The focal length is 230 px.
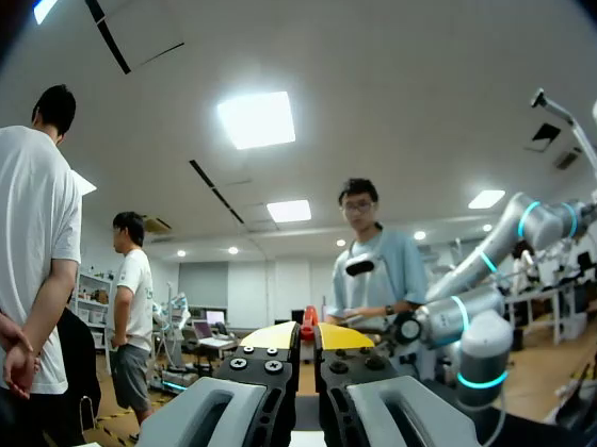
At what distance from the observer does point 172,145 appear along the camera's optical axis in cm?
193.9

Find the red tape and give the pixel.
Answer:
[307,320]

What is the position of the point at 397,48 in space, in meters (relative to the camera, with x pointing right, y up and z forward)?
(0.680, 1.260, 1.134)

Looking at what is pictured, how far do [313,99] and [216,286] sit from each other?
4930 mm

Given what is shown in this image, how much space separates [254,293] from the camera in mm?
5093

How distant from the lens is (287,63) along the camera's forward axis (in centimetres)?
132.2

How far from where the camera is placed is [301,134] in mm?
2026

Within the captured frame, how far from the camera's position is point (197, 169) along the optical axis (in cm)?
233.6

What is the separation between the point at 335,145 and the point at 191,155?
4.959ft

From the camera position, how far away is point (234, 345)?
2.209 metres

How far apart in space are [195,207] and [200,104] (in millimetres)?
1858

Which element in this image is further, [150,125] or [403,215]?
[403,215]

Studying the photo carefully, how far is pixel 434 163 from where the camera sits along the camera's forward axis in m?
2.369

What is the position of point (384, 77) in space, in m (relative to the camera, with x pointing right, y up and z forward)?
(0.649, 1.146, 1.395)

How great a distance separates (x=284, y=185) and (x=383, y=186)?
4.360ft

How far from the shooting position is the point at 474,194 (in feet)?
9.830

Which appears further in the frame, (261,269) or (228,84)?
(261,269)

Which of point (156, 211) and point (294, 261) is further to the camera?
point (294, 261)
